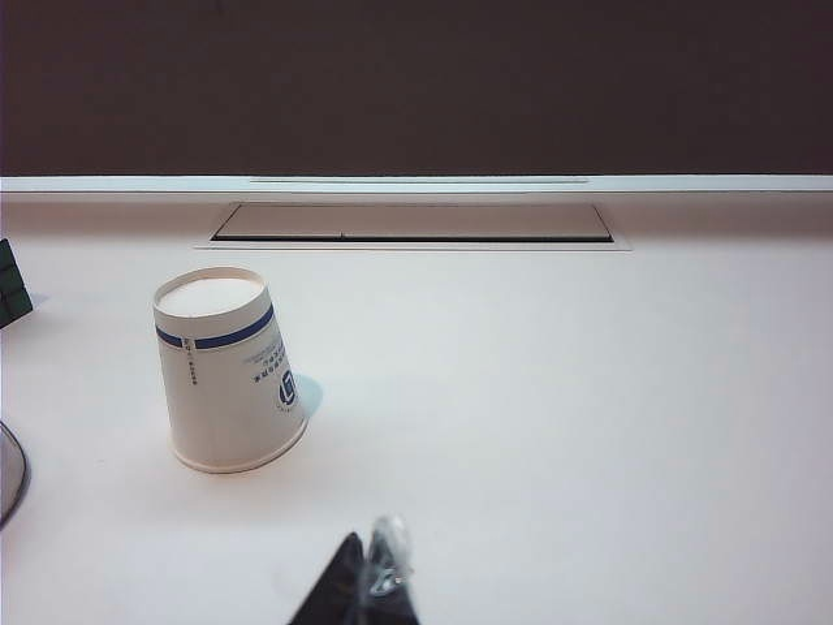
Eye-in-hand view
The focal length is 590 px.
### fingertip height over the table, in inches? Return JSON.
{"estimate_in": 5.7}

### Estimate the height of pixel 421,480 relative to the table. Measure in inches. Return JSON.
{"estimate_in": 0.0}

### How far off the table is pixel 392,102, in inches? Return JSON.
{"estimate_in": 3.9}

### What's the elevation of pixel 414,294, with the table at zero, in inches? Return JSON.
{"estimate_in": 0.0}

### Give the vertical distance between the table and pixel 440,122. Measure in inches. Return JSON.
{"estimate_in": 3.2}

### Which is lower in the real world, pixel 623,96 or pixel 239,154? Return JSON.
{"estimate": "pixel 239,154"}

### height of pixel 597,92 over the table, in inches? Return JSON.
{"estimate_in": 4.3}

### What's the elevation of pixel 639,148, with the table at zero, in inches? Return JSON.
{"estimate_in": 2.1}

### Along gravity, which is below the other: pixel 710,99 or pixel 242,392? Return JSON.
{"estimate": "pixel 242,392"}

